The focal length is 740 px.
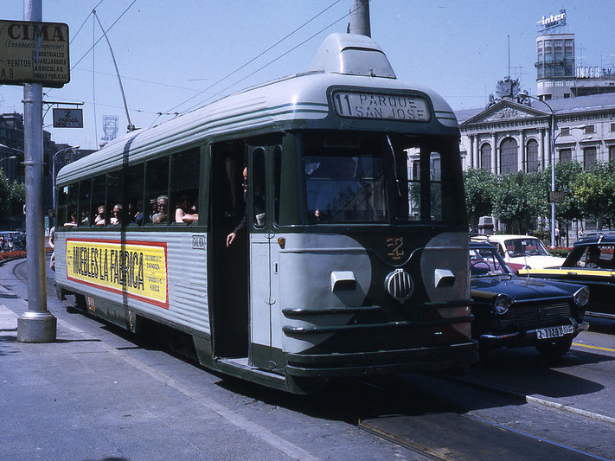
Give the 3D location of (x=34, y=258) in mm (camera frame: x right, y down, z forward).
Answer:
(-4224, 428, 11525)

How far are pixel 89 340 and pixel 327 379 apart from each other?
6.02m

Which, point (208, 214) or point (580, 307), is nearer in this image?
point (208, 214)

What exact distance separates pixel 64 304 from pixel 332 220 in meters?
13.6

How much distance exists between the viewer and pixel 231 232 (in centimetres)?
829

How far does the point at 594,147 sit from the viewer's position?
77.9 m

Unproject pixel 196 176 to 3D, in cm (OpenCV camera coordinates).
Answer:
(-128, -63, 862)

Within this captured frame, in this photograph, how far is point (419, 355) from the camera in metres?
7.18

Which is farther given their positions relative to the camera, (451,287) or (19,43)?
(19,43)

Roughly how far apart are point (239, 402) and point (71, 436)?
206 centimetres

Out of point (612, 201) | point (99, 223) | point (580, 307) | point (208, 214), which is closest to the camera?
point (208, 214)

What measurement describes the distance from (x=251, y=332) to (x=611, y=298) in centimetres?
745

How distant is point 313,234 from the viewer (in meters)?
6.89

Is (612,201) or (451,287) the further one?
(612,201)

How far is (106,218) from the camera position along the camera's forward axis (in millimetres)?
12592

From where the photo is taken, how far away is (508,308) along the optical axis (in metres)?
9.28

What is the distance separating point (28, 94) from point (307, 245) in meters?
6.77

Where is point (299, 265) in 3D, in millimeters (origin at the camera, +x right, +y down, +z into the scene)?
(-72, 328, 6883)

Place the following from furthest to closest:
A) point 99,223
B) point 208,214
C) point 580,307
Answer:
point 99,223, point 580,307, point 208,214

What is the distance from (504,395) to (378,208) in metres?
2.64

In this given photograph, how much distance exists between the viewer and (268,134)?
24.1ft

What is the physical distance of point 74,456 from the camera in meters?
5.55

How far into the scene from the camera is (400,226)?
23.6 feet
